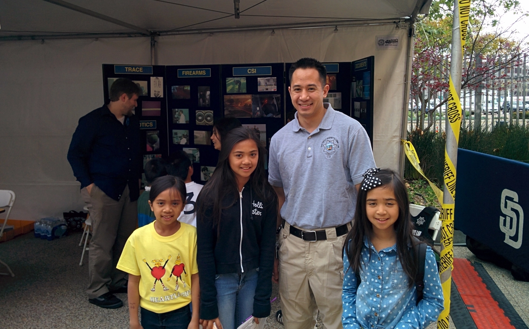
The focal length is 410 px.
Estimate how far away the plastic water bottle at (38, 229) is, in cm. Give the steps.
Edge pixels: (40, 219), (40, 237)
True size ≈ 25.5 cm
Apparent size = 237 - 219 = 18 px
Depth = focal length × true size / apparent size = 410 × 25.5 / 18 = 580.8 cm
